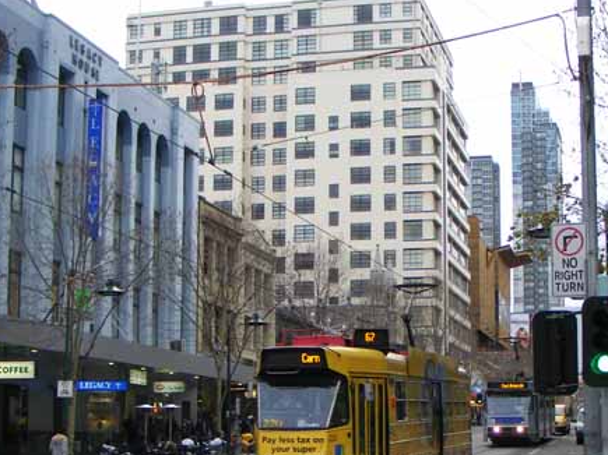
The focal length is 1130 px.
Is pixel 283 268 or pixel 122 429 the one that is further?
pixel 283 268

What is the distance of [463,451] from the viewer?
3159 cm

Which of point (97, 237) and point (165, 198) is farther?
point (165, 198)

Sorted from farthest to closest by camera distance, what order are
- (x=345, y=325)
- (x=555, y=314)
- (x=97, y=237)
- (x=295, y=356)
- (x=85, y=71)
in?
(x=345, y=325) → (x=85, y=71) → (x=97, y=237) → (x=295, y=356) → (x=555, y=314)

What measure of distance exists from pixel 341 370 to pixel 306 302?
52162 millimetres

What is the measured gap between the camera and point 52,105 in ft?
142

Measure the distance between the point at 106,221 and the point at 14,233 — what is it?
15.7ft

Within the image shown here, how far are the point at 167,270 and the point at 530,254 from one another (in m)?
26.5

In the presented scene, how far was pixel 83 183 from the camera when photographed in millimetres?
38530

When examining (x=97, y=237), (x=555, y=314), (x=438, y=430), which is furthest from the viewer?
(x=97, y=237)

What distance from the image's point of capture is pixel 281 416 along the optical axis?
2159cm

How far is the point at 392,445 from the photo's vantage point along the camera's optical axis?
23572mm

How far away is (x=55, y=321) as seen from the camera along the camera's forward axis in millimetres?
38568

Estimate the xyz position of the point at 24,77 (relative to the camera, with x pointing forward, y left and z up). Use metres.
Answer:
(42.00, 10.42, 5.60)

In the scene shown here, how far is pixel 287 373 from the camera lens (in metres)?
21.7

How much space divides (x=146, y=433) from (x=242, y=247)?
14.6m

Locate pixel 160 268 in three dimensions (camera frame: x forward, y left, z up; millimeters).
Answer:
(47032, 6023, -1725)

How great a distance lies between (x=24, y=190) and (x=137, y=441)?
10.3 metres

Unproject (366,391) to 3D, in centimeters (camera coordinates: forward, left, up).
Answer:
(2235, -125, -326)

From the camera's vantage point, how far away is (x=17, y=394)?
4254cm

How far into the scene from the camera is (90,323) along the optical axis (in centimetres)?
4387

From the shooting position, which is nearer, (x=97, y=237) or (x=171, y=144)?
(x=97, y=237)

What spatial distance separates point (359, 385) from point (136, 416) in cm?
3258
